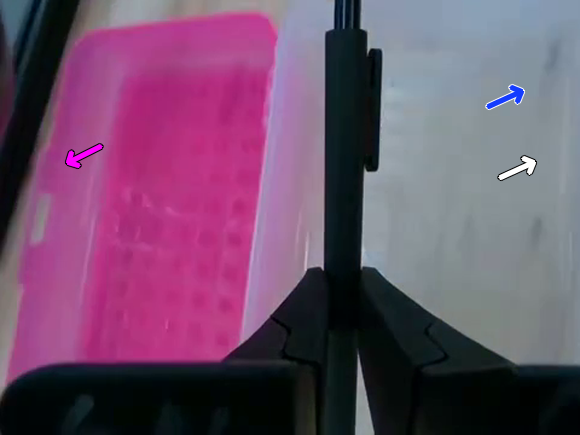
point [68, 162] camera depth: 9 inches
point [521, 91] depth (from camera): 6 inches
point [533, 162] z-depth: 6 inches
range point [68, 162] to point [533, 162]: 9 inches
